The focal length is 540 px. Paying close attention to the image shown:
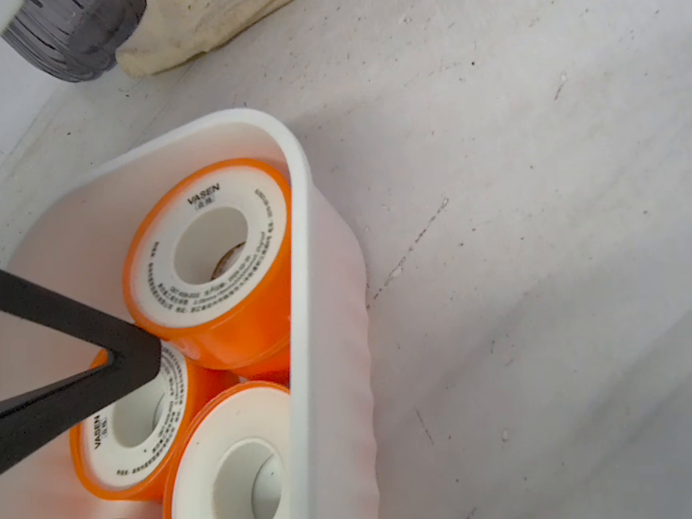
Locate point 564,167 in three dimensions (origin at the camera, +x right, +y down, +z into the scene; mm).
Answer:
(84, -33, 201)

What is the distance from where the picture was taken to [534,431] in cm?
17.0

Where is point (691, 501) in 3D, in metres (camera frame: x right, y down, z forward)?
(0.099, 0.065, 0.141)

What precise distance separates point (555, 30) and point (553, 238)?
9.1 centimetres

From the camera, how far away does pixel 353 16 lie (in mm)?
300

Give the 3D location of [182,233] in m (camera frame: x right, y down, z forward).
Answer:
(-0.061, -0.009, 0.214)

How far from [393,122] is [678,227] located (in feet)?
0.43

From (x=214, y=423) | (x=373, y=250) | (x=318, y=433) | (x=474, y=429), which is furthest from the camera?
(x=373, y=250)

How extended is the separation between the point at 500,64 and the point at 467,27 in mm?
30

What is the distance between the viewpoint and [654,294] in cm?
16.7

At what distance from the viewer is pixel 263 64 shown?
1.066 feet

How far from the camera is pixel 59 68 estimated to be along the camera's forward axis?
416 millimetres

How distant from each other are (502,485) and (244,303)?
103mm

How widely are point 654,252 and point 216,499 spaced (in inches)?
6.85

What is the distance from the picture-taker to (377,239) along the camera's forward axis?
235 mm

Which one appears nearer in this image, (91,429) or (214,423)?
(214,423)

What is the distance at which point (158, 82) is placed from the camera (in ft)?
1.24

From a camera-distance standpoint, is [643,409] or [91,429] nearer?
[643,409]

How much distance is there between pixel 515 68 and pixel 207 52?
8.28 inches

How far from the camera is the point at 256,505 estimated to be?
0.673 ft

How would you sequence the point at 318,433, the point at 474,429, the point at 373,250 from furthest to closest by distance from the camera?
1. the point at 373,250
2. the point at 474,429
3. the point at 318,433

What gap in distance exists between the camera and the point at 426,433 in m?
0.19

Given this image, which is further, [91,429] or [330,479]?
[91,429]
